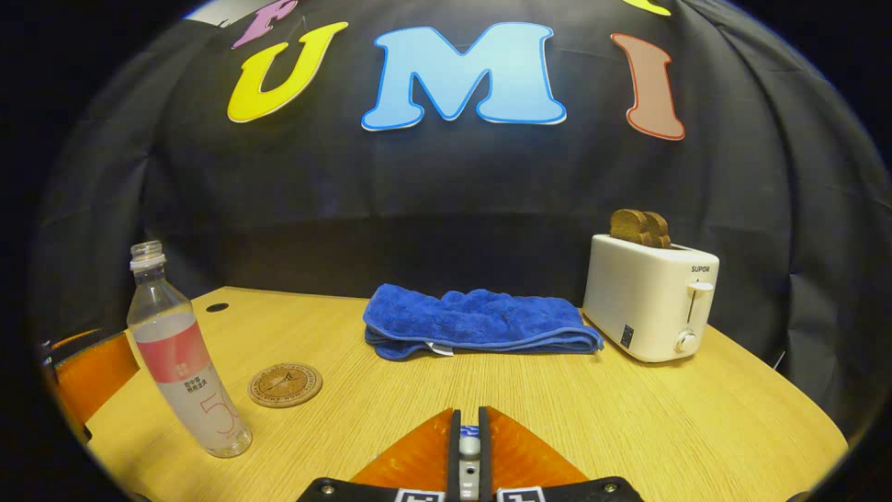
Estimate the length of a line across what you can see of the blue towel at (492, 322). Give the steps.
True size ~ 31.3 cm
Opposite edges: (366, 322), (581, 322)
Apparent size = 581 - 366 = 215 px
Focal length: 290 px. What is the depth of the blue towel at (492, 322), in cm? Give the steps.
Depth = focal length * true size / apparent size = 290 * 31.3 / 215 = 42.2 cm
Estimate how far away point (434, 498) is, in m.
0.064
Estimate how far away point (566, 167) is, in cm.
48.2
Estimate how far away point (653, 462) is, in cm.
16.1
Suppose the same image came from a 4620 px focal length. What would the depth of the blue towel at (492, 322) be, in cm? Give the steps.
Depth = focal length * true size / apparent size = 4620 * 31.3 / 215 = 672.6 cm
